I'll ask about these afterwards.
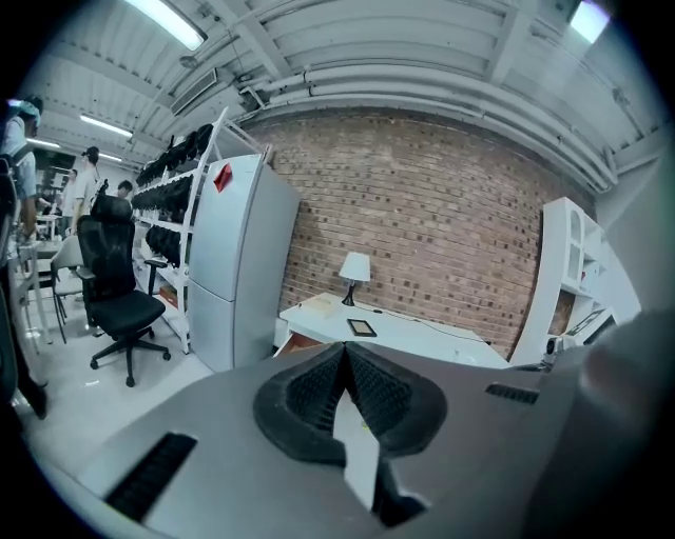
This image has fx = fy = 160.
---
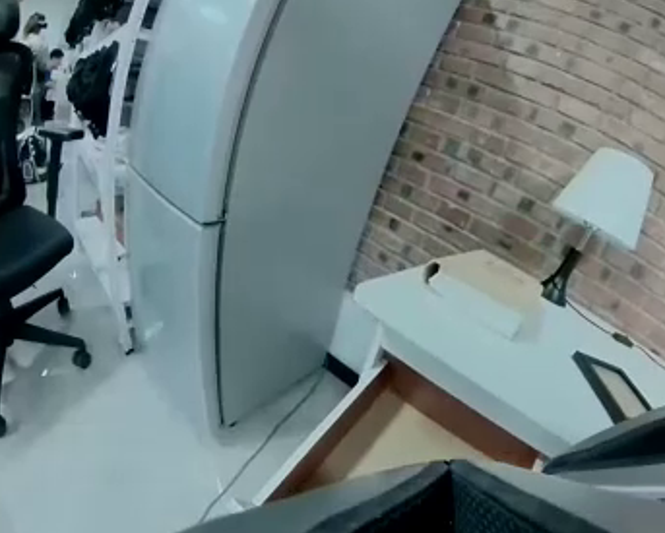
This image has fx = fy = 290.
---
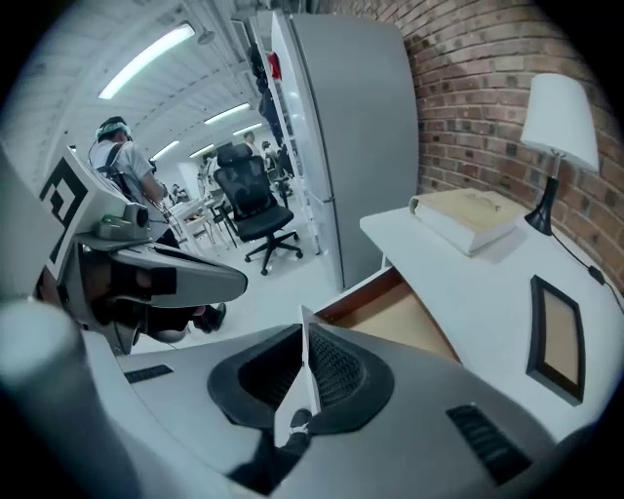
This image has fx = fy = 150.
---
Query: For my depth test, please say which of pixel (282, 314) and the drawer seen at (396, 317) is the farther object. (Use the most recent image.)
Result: Pixel (282, 314)
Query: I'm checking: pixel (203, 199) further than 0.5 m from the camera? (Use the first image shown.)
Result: Yep
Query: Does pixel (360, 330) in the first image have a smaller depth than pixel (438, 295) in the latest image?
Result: Nope
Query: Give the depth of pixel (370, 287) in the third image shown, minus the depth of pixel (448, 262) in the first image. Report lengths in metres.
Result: -0.657 m
